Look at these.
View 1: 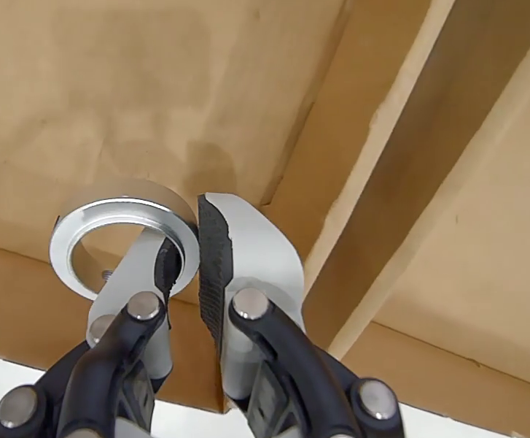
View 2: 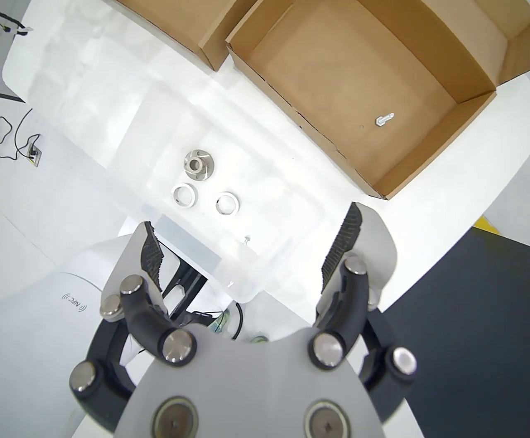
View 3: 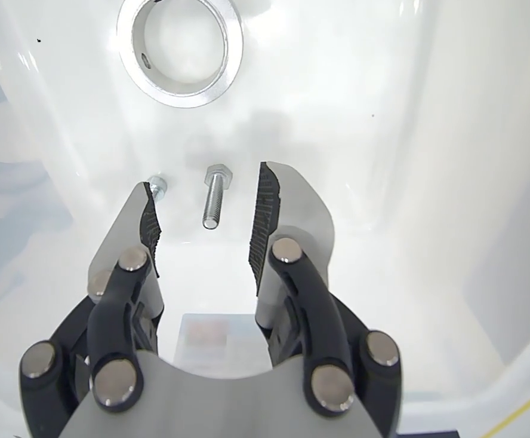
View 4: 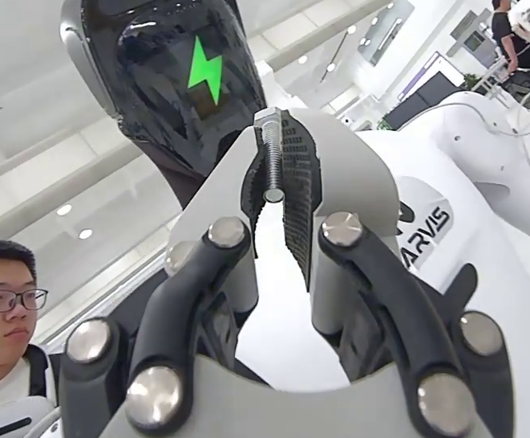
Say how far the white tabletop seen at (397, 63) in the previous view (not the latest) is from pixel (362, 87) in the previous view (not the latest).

1.7 cm

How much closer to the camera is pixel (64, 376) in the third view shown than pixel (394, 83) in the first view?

4.7 cm

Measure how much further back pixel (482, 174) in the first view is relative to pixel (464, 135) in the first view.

7.4 cm

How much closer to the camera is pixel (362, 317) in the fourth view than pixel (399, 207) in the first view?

5.7 cm

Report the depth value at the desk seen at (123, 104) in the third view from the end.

36.9 cm

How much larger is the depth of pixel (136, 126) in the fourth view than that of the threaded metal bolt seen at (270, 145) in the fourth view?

22.8 cm

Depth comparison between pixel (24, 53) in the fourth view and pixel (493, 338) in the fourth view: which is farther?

pixel (24, 53) in the fourth view

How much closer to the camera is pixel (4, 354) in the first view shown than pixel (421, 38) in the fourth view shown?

597.0 cm

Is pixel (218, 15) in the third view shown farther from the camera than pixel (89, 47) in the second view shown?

nope

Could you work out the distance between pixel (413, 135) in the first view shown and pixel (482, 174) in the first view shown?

7.4 cm

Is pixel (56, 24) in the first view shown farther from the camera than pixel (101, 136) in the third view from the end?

nope

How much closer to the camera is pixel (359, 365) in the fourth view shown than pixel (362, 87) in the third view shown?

3.8 cm

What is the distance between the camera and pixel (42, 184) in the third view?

15.1 cm

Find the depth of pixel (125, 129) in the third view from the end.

37.7 cm

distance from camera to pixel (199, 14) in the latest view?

33.3 cm

